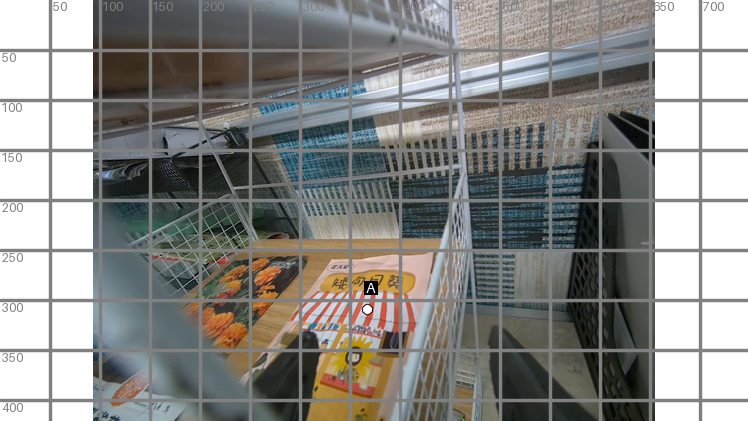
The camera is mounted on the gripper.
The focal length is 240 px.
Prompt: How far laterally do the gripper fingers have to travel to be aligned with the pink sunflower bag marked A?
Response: Around 2.7 centimeters left.

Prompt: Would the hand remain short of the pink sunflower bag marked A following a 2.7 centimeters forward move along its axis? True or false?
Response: True

